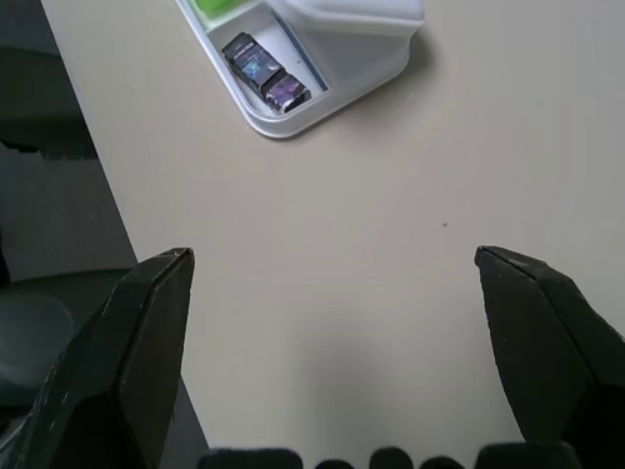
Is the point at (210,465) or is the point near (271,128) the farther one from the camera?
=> the point near (271,128)
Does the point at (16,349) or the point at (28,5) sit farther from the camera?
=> the point at (28,5)
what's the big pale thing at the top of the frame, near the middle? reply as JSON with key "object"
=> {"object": "white plastic tray with compartments"}
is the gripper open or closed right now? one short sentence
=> The gripper is open.
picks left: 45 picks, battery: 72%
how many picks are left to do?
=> 45 picks left
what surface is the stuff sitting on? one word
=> Table
